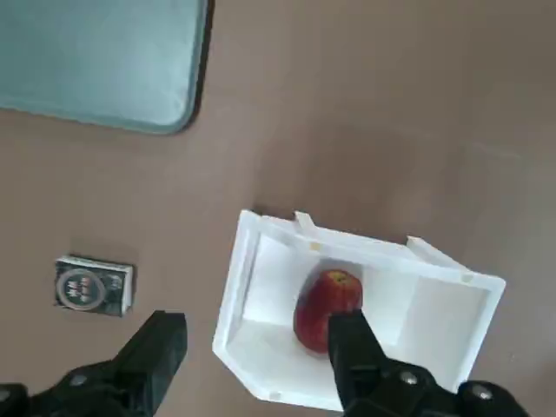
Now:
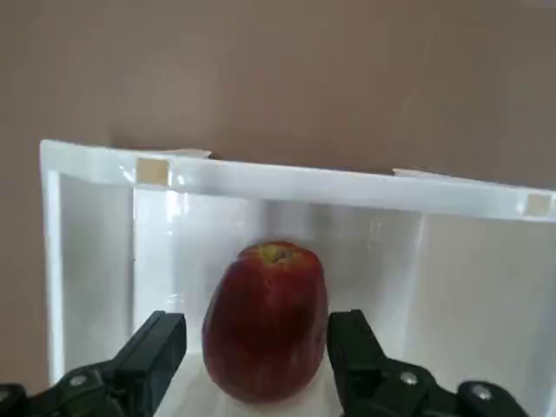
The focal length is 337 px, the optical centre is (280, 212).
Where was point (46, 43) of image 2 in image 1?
[229, 149]
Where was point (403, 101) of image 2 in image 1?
[418, 199]
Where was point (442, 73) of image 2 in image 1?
[442, 186]
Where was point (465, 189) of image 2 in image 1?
[436, 269]
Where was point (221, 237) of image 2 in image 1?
[304, 262]
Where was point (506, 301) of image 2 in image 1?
[455, 318]
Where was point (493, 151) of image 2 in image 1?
[467, 232]
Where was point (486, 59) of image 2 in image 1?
[468, 180]
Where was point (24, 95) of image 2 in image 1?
[212, 174]
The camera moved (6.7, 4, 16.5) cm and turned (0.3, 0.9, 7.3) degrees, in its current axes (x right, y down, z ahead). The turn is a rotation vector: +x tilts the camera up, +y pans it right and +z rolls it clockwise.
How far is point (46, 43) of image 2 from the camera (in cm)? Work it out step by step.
Match in image 1: (229, 149)
Lens distortion: small
With the camera's turn undone = (229, 149) rotated by (-0.3, -0.9, -7.3) degrees = (216, 158)
Parallax in x = 216 - 46 = 170 px
Pixels from centre = 216 - 280 = -64 px
Depth = (focal length × move right - pixels from centre × move ahead) / parallax = (337 × 6.7 - (-64) × 16.5) / 170 = (2257.9 - (-1056)) / 170 = 3313.9 / 170 = 19.5 cm
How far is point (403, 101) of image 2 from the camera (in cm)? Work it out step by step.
Match in image 1: (418, 199)
Lens distortion: small
With the camera's turn undone = (418, 199) rotated by (-0.3, -0.9, -7.3) degrees = (409, 184)
Parallax in y = 184 - 101 = 83 px
Pixels from centre = 184 - 212 = -28 px
Depth = (focal length × move down - pixels from centre × move ahead) / parallax = (337 × 4 - (-28) × 16.5) / 83 = (1348 - (-462)) / 83 = 1810 / 83 = 21.8 cm
